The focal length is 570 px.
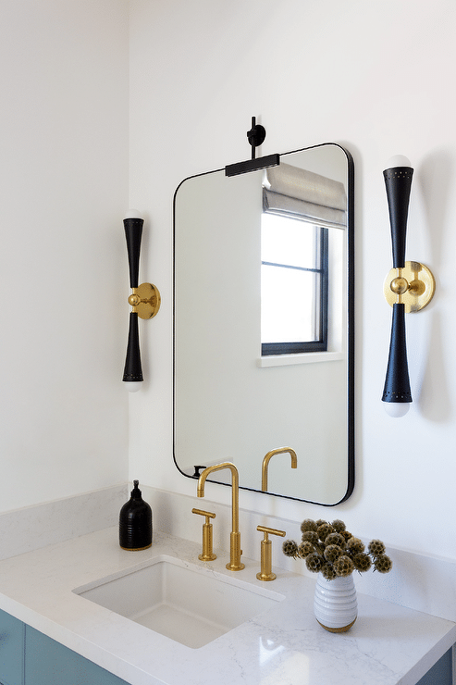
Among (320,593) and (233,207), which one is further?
(233,207)

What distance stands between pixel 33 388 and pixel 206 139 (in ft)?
2.82

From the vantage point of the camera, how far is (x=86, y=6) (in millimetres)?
1712

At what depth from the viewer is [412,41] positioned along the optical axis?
4.00ft

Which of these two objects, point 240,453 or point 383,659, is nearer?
point 383,659

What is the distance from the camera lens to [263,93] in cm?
149

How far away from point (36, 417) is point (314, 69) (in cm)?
117

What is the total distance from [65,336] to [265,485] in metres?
0.72

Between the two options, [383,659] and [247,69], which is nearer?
[383,659]

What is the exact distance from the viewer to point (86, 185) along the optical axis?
5.63ft

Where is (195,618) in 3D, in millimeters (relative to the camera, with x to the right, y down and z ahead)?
(-84, 716, 1470)

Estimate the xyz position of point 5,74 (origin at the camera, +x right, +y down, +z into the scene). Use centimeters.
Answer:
(-59, -71, 150)

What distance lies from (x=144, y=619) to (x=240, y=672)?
1.84 ft

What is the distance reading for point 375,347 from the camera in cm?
129

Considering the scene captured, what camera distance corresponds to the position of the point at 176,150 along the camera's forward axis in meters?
1.71

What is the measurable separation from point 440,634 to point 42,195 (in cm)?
144

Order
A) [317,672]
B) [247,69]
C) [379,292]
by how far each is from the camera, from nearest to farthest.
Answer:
1. [317,672]
2. [379,292]
3. [247,69]

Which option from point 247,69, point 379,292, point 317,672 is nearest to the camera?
point 317,672

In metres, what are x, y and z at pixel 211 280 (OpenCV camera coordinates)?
(-0.05, -0.18, 1.61)

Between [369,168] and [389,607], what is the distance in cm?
97

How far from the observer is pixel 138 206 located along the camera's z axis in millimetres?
1824

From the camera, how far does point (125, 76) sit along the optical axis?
1834 mm

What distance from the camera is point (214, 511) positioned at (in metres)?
1.58
